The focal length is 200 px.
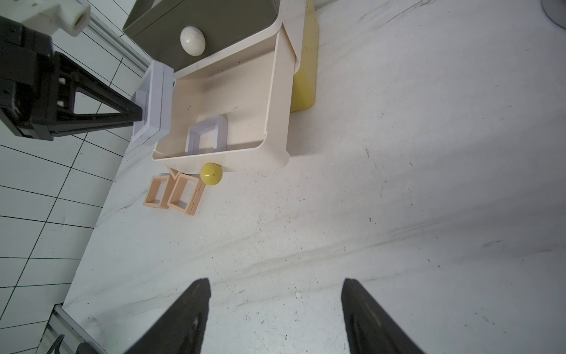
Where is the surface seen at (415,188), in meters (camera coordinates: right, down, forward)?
(0.168, 0.013, 0.237)

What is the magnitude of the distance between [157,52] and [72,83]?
127 millimetres

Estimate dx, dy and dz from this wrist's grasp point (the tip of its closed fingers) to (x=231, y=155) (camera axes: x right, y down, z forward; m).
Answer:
(-0.052, -0.075, 0.139)

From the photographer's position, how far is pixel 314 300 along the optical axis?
0.812 feet

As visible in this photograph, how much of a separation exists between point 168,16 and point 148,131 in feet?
0.427

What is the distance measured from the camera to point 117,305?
1.341 ft

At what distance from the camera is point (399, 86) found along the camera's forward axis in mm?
288

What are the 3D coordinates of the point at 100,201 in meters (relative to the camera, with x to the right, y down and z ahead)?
(-0.534, 0.068, 0.602)

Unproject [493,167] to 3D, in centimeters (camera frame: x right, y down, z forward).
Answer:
(23.3, -0.9, 21.1)

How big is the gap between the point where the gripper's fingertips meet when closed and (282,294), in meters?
0.198

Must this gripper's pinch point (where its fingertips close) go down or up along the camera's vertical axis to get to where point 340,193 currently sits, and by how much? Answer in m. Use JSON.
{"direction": "up", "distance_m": 0.029}

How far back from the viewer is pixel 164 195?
0.437m

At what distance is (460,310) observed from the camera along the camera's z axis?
188 millimetres

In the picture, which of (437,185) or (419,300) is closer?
(419,300)

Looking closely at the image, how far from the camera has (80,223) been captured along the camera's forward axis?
562 mm

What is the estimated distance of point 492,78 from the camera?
238 mm

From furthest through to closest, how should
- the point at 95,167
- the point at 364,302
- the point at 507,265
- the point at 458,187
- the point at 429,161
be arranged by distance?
the point at 95,167
the point at 429,161
the point at 458,187
the point at 507,265
the point at 364,302

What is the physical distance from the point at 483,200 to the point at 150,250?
0.542m

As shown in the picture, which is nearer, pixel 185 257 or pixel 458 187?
pixel 458 187

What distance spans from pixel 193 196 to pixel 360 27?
1.412 ft

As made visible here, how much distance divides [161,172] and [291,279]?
1.337 ft

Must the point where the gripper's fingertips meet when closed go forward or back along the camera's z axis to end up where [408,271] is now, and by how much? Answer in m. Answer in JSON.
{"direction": "forward", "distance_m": 0.120}

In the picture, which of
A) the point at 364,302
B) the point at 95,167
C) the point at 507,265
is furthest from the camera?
the point at 95,167

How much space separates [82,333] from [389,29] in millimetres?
822

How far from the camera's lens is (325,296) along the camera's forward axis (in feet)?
0.798

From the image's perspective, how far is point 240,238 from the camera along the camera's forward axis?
0.327 meters

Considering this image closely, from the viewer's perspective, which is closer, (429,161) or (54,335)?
(429,161)
